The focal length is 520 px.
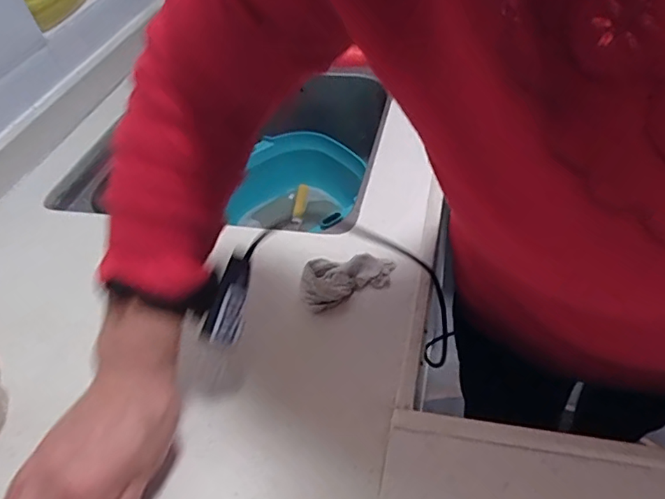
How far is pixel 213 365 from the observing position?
0.48 meters

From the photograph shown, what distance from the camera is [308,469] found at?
38.4 cm

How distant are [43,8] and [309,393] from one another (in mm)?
670

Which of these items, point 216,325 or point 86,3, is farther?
point 86,3

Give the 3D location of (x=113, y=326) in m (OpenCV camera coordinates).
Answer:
(-0.149, 0.052, 0.362)

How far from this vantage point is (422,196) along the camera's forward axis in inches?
23.17

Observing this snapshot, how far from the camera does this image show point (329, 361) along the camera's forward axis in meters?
0.45

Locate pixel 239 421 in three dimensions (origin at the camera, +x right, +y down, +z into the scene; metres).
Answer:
(-0.074, 0.138, 0.420)

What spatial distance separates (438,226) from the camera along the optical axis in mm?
537

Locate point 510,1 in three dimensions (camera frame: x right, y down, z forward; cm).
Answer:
(6.1, -8.4, 17.3)

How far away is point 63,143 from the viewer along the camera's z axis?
74.3 cm

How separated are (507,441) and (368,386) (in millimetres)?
115

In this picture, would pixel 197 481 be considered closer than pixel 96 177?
Yes

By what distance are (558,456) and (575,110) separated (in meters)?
0.28

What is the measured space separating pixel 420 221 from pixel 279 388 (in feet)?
0.81

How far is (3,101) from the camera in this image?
691mm

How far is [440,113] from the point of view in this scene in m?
0.22

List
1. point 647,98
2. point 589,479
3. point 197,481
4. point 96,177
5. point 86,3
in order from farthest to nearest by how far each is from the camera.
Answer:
point 86,3
point 96,177
point 197,481
point 589,479
point 647,98

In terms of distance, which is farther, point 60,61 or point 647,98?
point 60,61

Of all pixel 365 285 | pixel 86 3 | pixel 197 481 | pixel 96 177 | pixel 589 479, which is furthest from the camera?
pixel 86 3

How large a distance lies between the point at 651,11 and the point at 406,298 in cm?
34.1

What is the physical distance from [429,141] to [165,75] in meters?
0.19

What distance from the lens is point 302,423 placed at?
16.24 inches
